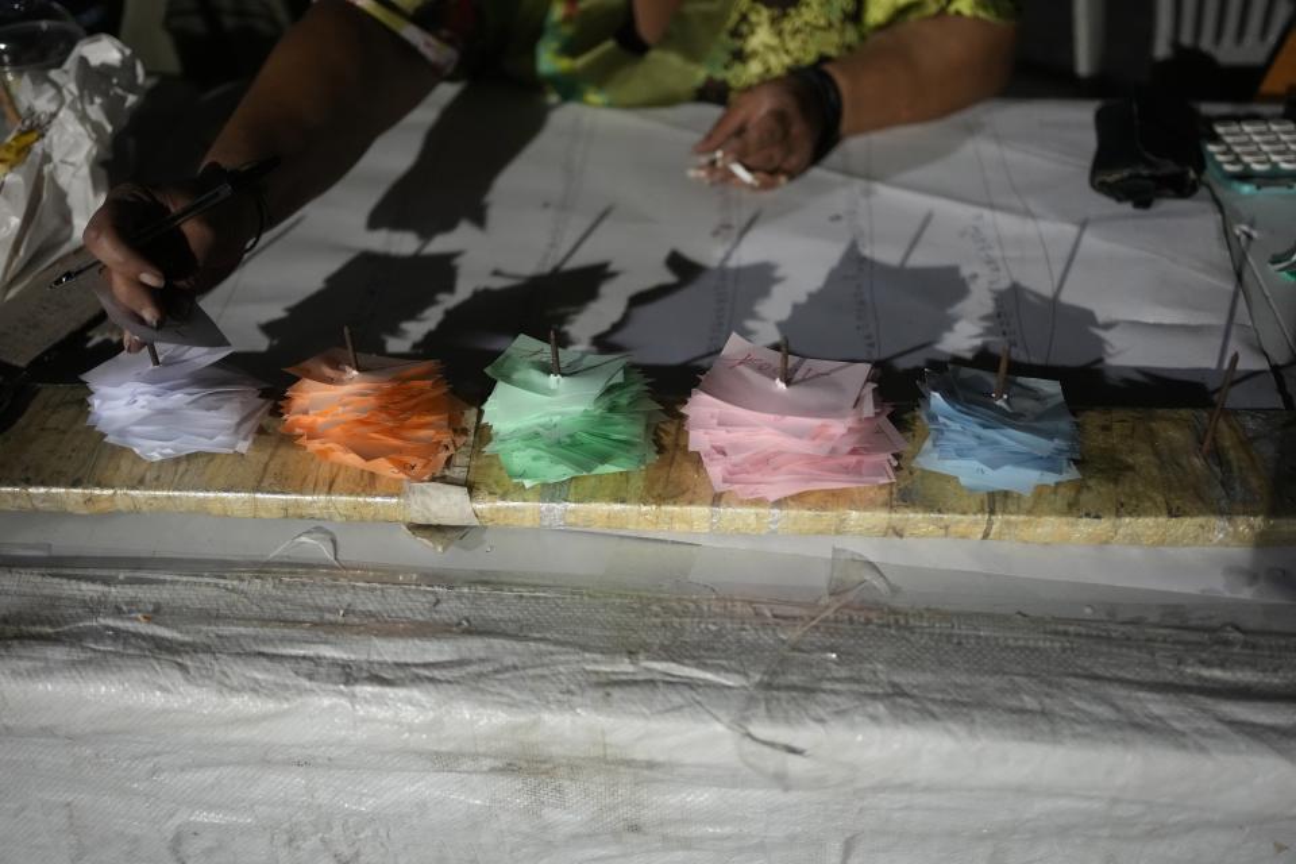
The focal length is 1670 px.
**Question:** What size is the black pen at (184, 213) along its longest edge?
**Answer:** 0.142 meters.

